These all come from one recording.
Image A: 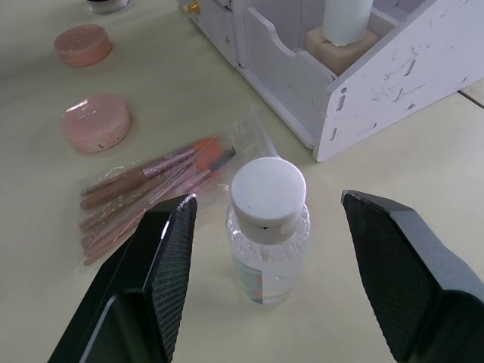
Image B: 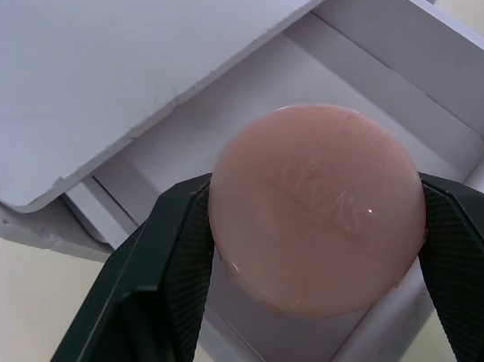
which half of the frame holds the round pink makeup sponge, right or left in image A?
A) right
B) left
B) left
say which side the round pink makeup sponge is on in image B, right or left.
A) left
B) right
B) right
